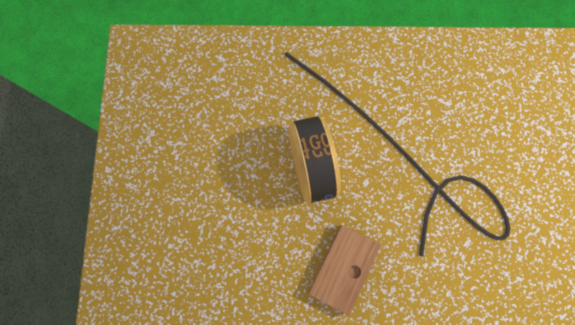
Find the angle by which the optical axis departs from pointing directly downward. 12°
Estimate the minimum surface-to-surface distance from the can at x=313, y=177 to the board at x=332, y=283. 3.2 centimeters
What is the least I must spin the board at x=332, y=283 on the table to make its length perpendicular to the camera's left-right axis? 27°
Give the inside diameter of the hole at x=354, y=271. 1.3 centimeters
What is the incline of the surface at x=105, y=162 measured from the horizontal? 0°
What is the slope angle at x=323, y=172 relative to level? 30°
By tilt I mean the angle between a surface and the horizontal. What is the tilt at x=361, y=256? 0°
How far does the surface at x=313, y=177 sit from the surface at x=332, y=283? 11.8 centimeters
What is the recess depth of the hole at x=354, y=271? 0.7 centimeters
